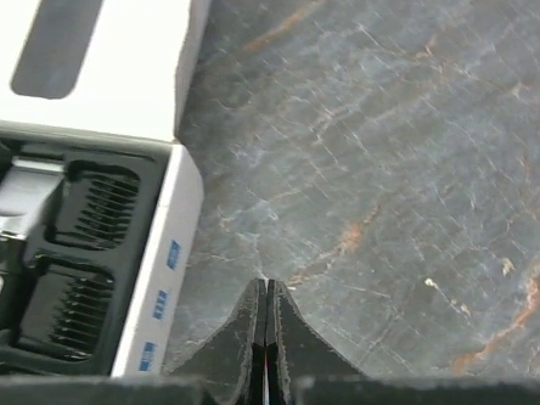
Prompt: Would you say the point at [487, 383] or the point at [536, 139] is farther from the camera?
Response: the point at [536, 139]

Prompt: Would you say the point at [240, 184] or the point at [172, 286] is farther from the camera?
Response: the point at [240, 184]

Prompt: Would you say the point at [303, 242] or the point at [275, 27] is farther from the camera?
Response: the point at [275, 27]

Prompt: How much distance separates the camera from the point at [204, 207]?
Response: The depth is 0.325 meters.

